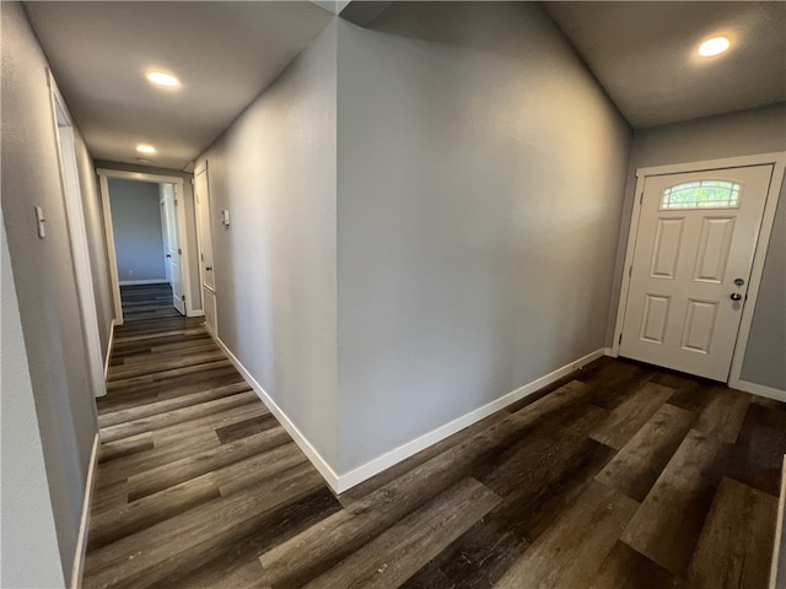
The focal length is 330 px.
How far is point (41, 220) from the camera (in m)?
1.343
